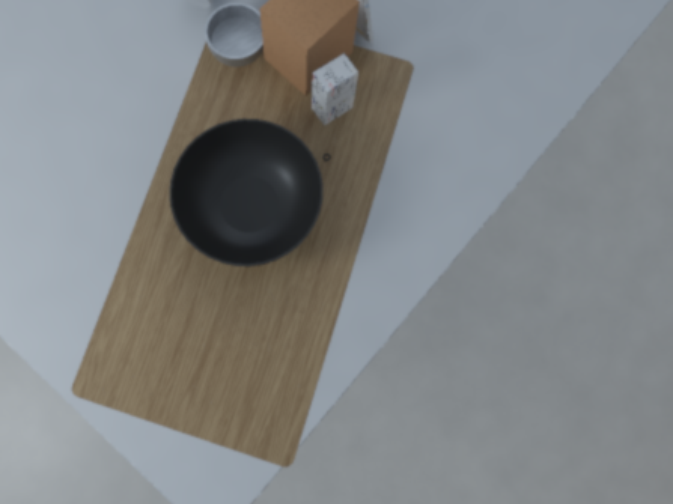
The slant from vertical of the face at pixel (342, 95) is 0 deg.
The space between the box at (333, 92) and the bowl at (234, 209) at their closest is 54 mm.
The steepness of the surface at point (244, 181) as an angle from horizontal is 2 deg.
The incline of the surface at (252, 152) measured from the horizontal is 42 deg.
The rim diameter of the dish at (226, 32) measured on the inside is 77 mm.
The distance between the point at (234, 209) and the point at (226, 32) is 256 mm.
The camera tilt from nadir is 12 deg.
